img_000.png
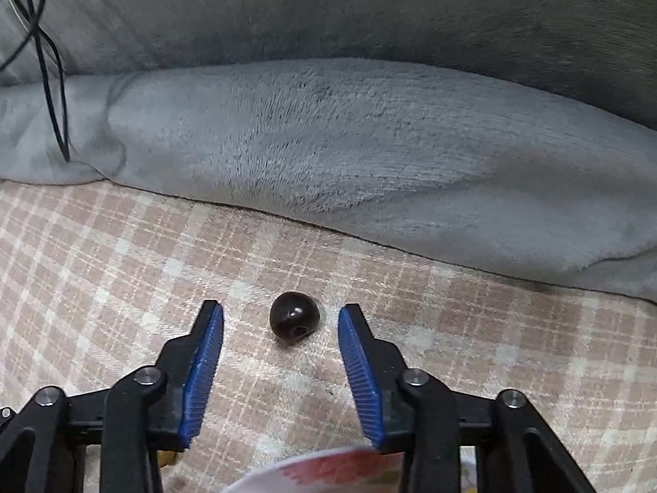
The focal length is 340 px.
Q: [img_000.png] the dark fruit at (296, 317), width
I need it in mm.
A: 24 mm
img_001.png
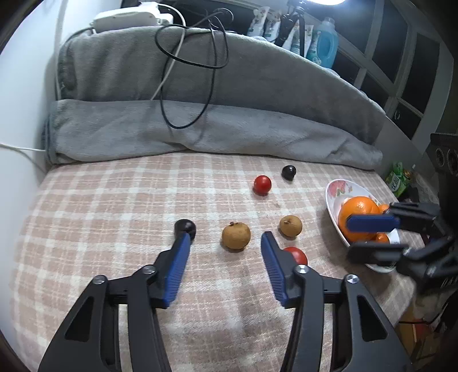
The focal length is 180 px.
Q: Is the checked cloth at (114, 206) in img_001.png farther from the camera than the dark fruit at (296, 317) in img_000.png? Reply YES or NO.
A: YES
